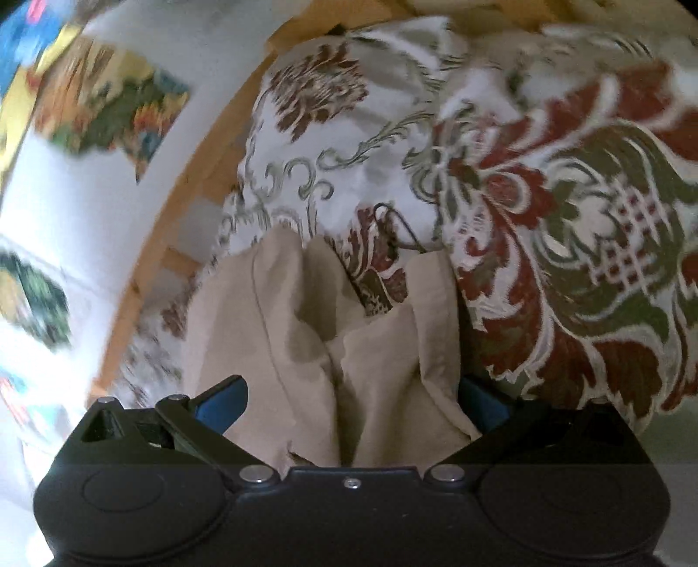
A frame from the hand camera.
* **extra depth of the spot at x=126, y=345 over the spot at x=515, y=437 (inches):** 25
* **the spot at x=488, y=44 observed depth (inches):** 7
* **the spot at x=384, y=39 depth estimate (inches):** 11
